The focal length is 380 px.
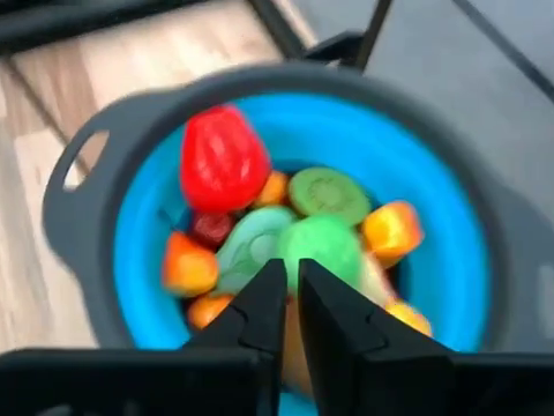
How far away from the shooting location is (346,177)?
0.797 feet

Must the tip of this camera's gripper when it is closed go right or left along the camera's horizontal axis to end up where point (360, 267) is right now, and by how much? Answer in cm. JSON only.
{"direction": "right", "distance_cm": 3.9}

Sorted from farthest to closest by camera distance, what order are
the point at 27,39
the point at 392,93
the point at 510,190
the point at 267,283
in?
1. the point at 27,39
2. the point at 392,93
3. the point at 510,190
4. the point at 267,283

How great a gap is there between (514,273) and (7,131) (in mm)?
396

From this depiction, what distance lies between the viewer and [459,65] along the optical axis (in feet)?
5.37

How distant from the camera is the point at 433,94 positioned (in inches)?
61.22

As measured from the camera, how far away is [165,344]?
16.8 centimetres

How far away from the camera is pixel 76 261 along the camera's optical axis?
155mm

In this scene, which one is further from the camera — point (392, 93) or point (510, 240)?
point (392, 93)

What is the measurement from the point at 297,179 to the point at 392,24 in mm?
1754

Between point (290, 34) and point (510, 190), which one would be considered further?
point (290, 34)

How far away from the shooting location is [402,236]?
20.0 centimetres

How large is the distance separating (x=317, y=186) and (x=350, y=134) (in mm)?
37

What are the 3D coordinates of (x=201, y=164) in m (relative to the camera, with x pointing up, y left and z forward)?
(0.023, 0.040, 0.196)

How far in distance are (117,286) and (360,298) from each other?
0.12m

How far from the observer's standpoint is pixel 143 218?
0.635ft

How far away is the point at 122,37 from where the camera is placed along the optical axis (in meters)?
0.39

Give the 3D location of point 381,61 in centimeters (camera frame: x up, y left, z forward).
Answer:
(61.5, -43.8, 160.7)

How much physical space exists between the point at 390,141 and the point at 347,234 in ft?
0.21

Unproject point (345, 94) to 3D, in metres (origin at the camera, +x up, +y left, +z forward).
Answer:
(0.066, -0.039, 0.220)

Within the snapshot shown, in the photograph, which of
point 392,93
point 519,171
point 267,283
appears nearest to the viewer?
point 267,283

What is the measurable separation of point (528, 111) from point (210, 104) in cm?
173.6

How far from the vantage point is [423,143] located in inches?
8.38

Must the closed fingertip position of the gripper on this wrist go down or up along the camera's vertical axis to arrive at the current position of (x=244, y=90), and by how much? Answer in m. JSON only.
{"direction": "up", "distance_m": 0.085}

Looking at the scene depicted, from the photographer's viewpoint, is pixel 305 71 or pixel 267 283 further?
pixel 305 71

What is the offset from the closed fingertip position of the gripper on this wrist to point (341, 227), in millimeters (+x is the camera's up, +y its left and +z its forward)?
(9, -29, 92)

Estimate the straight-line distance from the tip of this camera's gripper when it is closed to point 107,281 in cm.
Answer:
9.2
